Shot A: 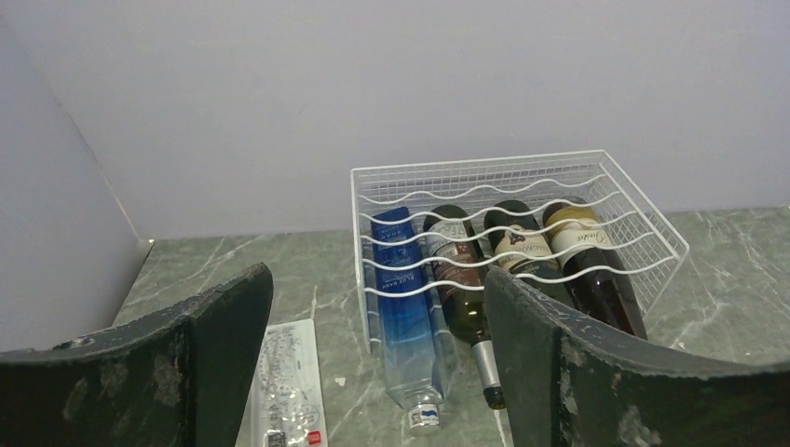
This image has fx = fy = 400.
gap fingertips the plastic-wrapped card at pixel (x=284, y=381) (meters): 0.40
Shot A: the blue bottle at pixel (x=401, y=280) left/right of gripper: right
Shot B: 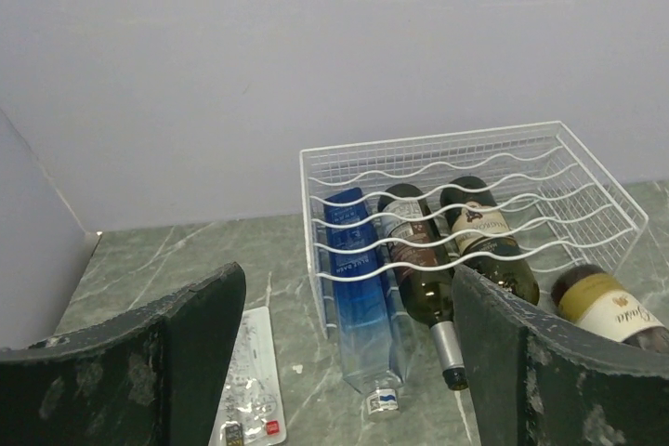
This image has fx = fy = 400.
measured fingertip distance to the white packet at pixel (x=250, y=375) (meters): 0.38
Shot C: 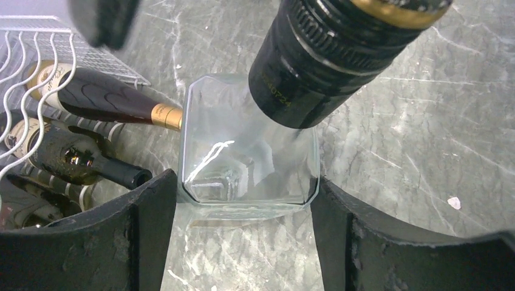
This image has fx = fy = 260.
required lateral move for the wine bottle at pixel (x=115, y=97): left
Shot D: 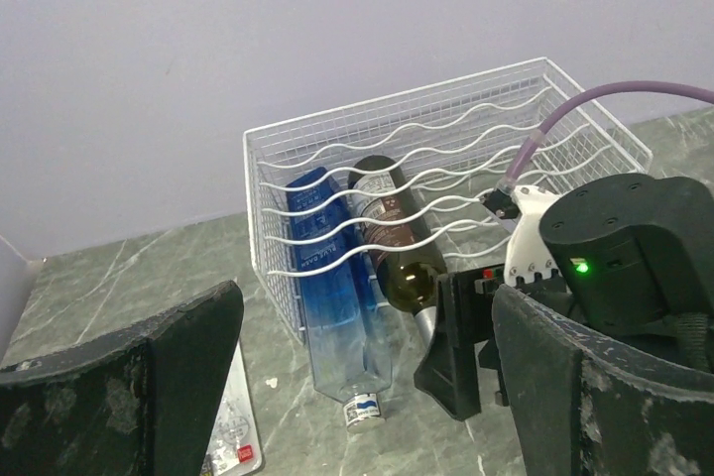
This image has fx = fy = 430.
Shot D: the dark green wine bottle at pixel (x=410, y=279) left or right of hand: right
